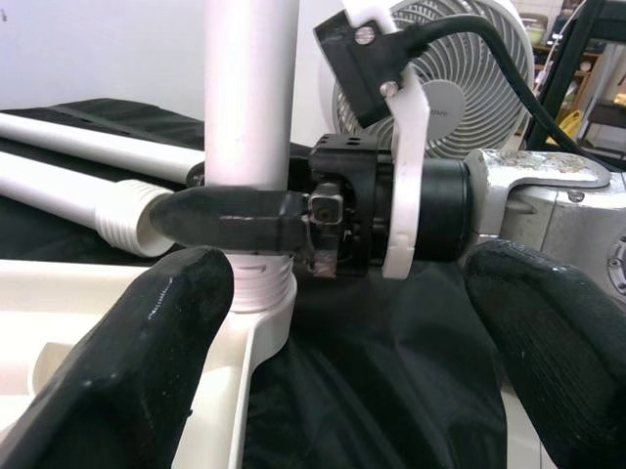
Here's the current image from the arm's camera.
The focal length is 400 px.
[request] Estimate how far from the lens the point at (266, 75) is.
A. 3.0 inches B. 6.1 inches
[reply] B
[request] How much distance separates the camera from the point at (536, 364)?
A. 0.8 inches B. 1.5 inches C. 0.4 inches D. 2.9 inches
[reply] D
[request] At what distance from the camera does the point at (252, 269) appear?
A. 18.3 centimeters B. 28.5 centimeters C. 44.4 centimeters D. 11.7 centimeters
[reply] A
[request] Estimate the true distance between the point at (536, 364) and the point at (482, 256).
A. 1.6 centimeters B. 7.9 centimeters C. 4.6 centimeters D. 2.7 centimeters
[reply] D
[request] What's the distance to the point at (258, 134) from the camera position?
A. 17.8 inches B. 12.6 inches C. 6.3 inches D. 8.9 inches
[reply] C
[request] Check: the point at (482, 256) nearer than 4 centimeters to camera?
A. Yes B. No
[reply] B
